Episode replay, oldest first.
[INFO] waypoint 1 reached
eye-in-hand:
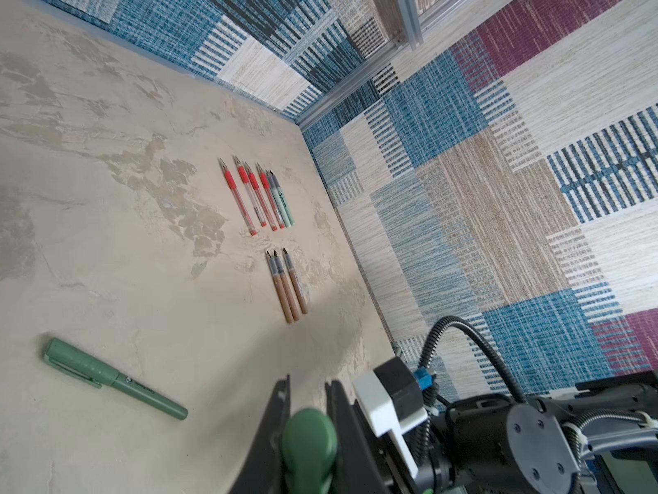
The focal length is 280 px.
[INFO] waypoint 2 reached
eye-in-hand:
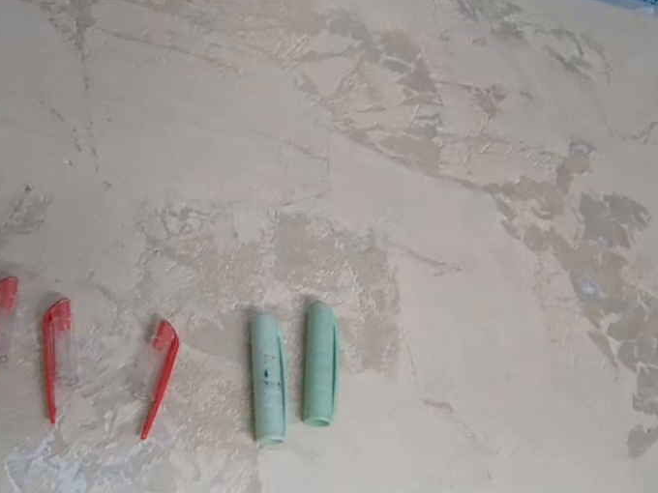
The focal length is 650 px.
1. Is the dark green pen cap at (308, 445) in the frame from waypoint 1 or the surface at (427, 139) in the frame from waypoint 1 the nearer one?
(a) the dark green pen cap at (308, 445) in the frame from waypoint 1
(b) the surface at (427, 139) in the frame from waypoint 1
(a) the dark green pen cap at (308, 445) in the frame from waypoint 1
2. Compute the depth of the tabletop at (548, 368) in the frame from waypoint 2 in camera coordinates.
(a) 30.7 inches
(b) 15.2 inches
(b) 15.2 inches
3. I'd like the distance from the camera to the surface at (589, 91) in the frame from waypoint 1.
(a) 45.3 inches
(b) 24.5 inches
(b) 24.5 inches
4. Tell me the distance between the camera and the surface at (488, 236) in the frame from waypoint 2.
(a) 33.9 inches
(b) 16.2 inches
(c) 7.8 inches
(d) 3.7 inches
(b) 16.2 inches
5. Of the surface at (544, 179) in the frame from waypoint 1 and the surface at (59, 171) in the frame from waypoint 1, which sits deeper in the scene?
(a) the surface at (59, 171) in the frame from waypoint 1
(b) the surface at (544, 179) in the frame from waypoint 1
(b) the surface at (544, 179) in the frame from waypoint 1
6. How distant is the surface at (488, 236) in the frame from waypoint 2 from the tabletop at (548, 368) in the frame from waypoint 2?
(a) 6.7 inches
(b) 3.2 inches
(b) 3.2 inches
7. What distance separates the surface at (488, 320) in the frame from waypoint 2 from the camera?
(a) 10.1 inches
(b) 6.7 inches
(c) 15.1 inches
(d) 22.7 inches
(c) 15.1 inches
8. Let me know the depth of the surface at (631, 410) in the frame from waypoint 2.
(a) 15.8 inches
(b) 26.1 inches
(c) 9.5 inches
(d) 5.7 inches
(a) 15.8 inches
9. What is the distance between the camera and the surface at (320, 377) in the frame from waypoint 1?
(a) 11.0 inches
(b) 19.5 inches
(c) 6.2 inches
(b) 19.5 inches
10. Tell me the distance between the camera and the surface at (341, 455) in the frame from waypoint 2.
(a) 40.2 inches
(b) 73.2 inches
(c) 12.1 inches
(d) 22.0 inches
(c) 12.1 inches
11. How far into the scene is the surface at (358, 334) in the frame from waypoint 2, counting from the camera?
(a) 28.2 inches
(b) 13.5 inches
(b) 13.5 inches
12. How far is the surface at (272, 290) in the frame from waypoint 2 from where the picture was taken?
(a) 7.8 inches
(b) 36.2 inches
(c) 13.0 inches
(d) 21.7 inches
(c) 13.0 inches
